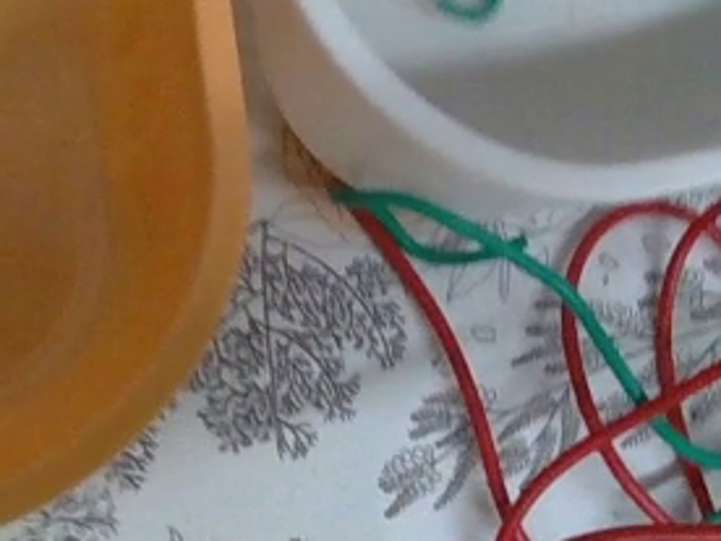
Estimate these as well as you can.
- nearer to lens (pixel (105, 508) / pixel (656, 66)): Pixel (105, 508)
- the desk at (171, 469) distance from lens: 196 mm
- pixel (288, 32) range from camera: 156 mm
- farther one between pixel (272, 158) and pixel (393, 92): Pixel (272, 158)
- pixel (56, 539) z distance from camera: 189 mm
- pixel (458, 388) depth value: 214 mm
